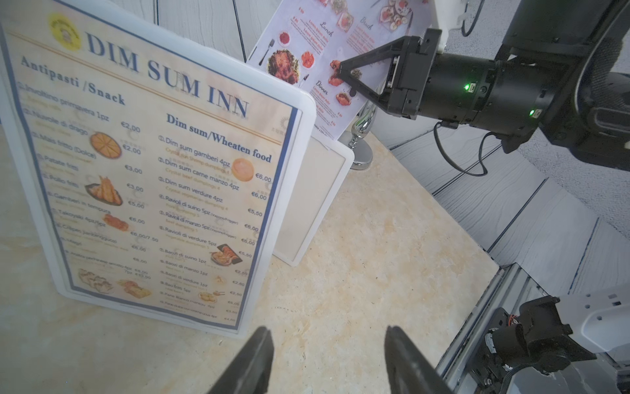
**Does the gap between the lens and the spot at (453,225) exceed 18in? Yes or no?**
Yes.

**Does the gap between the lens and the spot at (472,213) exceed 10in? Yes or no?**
Yes.

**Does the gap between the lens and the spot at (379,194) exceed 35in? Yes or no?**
No.

